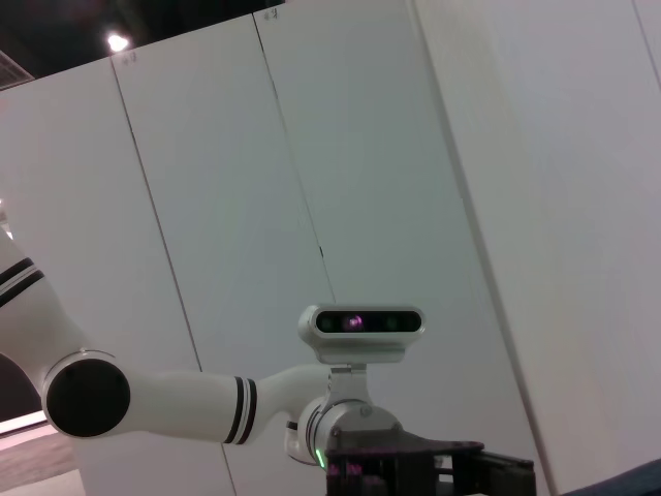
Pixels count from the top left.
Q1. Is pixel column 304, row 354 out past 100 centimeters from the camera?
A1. yes

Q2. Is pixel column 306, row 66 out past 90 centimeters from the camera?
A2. yes

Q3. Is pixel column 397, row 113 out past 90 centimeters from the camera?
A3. yes

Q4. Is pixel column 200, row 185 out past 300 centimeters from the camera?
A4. no

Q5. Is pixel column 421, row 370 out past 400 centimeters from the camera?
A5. no

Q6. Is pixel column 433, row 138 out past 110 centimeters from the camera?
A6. yes

